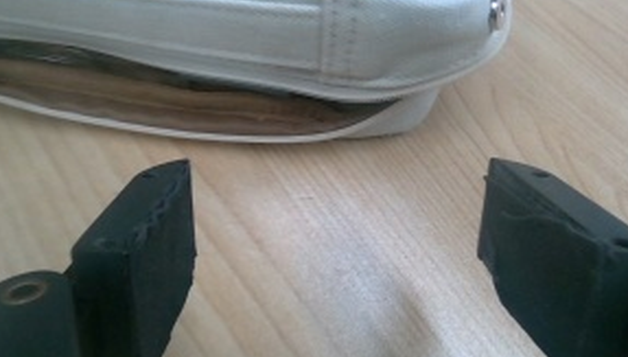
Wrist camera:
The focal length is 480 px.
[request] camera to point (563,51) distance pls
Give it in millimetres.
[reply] 183 millimetres
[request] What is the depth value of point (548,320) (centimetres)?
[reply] 8.1 centimetres
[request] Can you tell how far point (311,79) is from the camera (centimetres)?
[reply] 13.8 centimetres
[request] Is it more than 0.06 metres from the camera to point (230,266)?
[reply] yes
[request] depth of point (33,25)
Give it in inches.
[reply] 5.4 inches
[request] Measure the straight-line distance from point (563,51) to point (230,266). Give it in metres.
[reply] 0.147 metres
